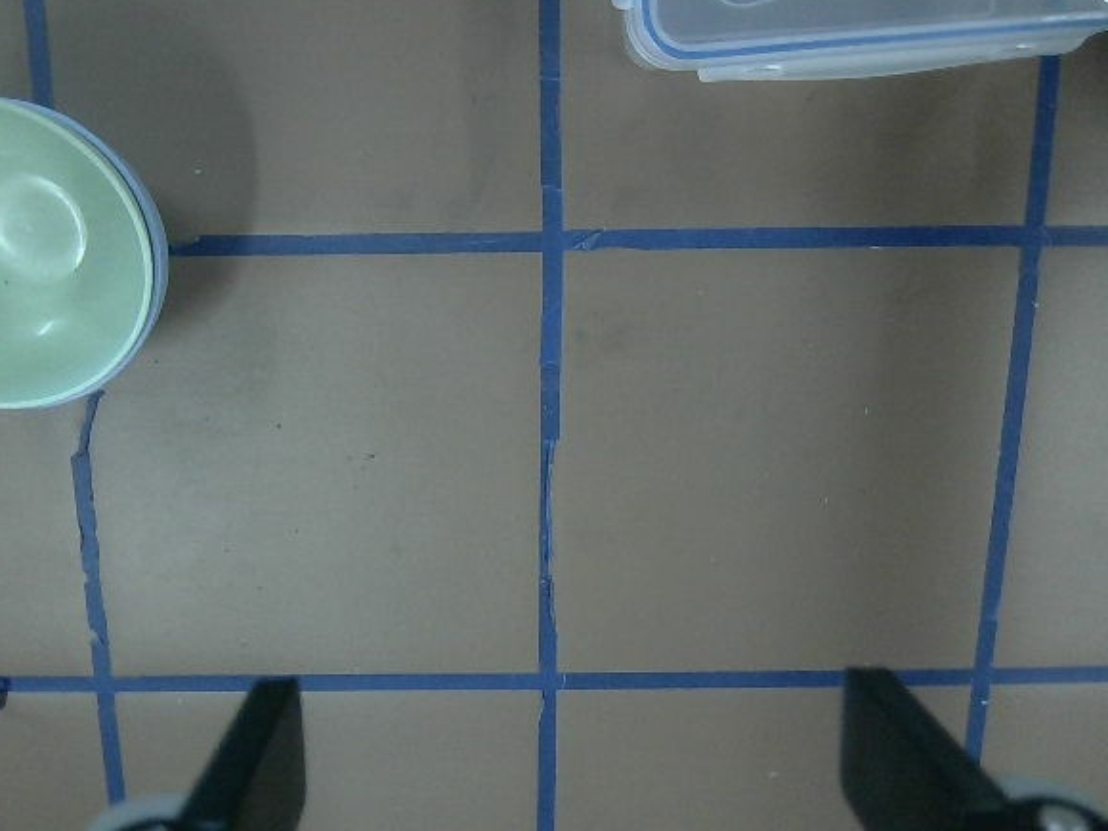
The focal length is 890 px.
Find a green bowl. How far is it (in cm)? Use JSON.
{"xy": [20, 249], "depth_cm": 43.4}
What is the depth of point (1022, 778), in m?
0.504
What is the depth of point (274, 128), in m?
0.432
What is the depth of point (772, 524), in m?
0.472
